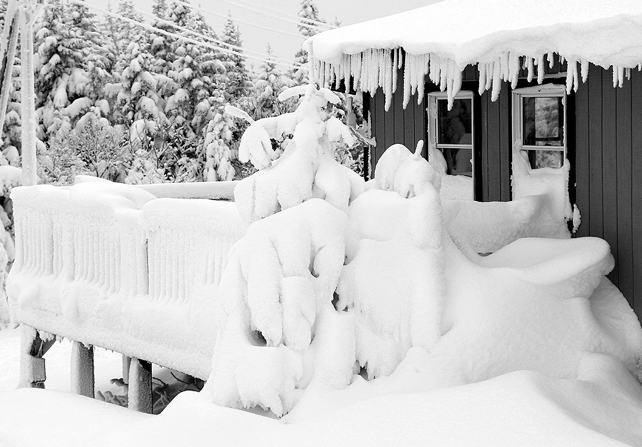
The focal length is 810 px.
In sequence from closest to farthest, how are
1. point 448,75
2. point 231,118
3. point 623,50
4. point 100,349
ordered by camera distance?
point 623,50 → point 448,75 → point 100,349 → point 231,118

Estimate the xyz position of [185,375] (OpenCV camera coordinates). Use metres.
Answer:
(-2.37, 2.67, 14.31)

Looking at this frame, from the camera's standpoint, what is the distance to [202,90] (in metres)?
36.8

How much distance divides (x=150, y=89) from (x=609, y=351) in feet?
107

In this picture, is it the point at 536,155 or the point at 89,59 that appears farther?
the point at 89,59

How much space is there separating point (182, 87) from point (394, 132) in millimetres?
28190

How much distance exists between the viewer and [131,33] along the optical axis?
3982 centimetres

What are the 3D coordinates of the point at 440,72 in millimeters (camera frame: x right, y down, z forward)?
(1238, -1570, 8444)

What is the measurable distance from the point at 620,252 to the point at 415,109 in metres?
3.37

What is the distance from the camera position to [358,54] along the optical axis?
8892mm

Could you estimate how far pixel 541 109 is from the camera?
326 inches

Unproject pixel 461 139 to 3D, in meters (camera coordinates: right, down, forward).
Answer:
(1.62, -0.97, 9.36)

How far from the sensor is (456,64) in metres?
7.69

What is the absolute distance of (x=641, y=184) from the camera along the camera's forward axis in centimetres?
723

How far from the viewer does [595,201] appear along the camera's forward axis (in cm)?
769

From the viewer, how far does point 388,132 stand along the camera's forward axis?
408 inches

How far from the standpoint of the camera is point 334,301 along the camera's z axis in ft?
21.6

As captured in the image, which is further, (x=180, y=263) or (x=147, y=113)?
(x=147, y=113)

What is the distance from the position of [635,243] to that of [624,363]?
1119 millimetres

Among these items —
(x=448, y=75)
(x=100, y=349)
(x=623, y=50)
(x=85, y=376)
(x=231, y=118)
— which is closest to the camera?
(x=623, y=50)

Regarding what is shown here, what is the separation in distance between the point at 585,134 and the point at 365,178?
13.0 feet

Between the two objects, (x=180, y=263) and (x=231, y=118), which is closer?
(x=180, y=263)

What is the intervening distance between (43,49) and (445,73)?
3030cm
